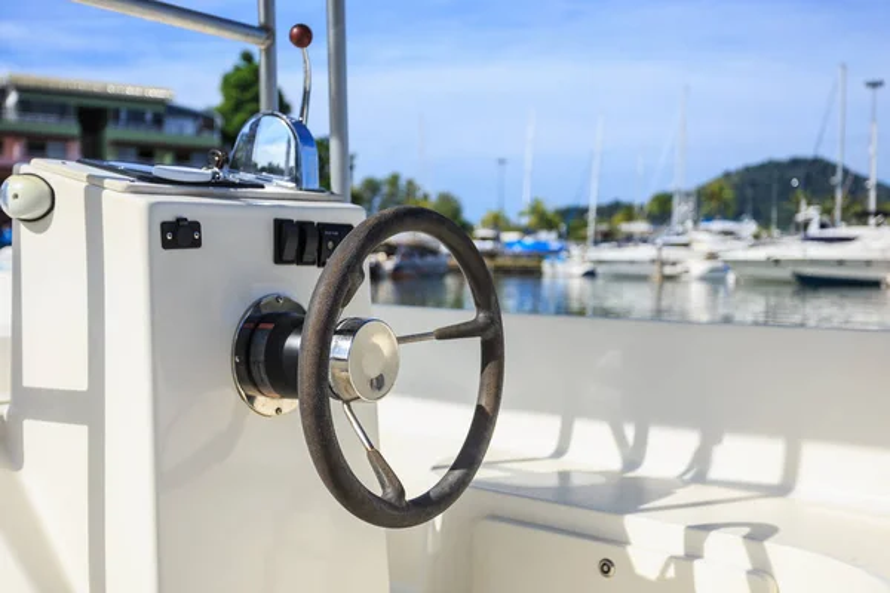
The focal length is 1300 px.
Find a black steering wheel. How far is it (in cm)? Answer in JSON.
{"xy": [322, 390], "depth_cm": 132.1}
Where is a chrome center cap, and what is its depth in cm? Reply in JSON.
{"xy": [364, 359], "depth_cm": 134.0}
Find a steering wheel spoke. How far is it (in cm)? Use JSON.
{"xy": [377, 461], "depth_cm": 135.1}
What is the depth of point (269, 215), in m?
1.396
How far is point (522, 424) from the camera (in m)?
1.670
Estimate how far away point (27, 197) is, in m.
1.372
